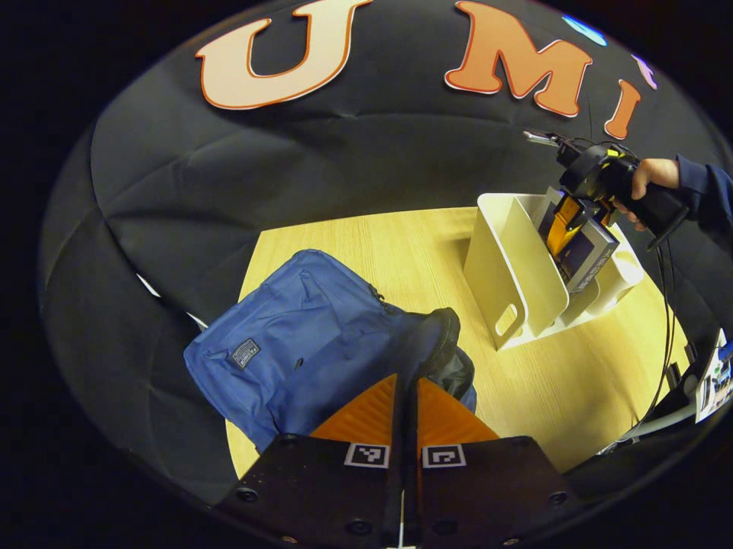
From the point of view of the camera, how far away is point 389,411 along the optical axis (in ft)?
0.316

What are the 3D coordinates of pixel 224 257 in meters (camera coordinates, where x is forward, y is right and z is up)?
(0.625, -0.418, 0.058)

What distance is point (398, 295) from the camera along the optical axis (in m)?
0.461

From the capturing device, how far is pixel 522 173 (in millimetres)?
498

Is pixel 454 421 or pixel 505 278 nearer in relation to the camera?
pixel 454 421

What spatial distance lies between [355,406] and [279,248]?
21.44 inches

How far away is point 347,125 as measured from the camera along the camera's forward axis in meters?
0.378

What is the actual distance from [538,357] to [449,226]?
0.411 metres

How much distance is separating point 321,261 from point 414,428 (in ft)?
1.067

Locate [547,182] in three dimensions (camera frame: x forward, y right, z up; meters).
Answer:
(0.522, 0.514, 0.318)

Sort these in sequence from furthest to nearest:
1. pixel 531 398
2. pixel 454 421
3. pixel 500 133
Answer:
pixel 500 133, pixel 531 398, pixel 454 421

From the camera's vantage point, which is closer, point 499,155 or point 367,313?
point 367,313

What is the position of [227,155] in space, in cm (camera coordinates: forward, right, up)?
(38.3, -29.4, 27.3)

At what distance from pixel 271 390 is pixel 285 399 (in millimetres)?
25

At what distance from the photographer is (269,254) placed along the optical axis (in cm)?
57.1

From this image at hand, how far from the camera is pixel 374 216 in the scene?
24.62 inches

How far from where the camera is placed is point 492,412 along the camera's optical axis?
0.914 ft

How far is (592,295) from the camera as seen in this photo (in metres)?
0.273

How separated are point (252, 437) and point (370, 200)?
1.923 ft

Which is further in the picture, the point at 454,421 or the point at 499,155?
the point at 499,155

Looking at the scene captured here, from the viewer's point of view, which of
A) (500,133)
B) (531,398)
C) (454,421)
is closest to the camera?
(454,421)

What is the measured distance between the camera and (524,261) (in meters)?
0.373

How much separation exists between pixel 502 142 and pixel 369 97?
321 millimetres
